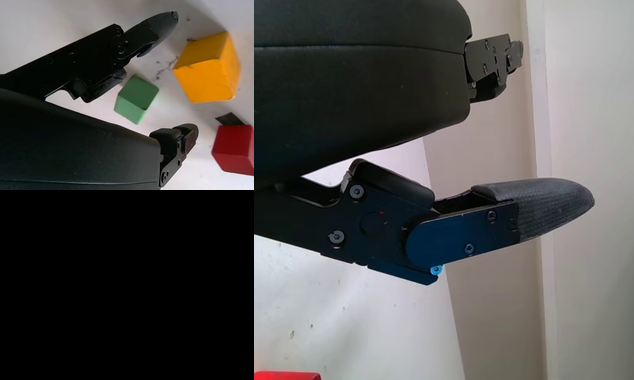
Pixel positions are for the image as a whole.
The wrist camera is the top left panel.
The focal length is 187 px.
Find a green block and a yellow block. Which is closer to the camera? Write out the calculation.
Green block: pixel (136, 99), depth ≈ 26.1 cm
Yellow block: pixel (207, 67), depth ≈ 16.2 cm
Compare the depths: 16.2 < 26.1
Answer: yellow block
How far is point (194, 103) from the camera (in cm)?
26.8
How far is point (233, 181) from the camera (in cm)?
36.3
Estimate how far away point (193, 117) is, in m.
0.289
